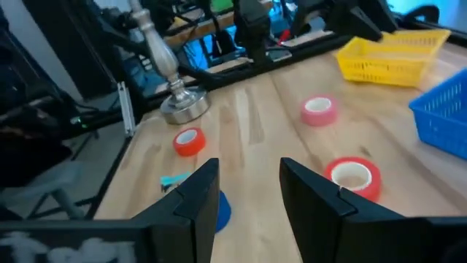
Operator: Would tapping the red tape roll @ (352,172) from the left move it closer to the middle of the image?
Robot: no
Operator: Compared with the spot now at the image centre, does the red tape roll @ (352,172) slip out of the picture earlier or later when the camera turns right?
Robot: later
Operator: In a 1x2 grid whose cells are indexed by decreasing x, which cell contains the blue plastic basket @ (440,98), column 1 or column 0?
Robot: column 0
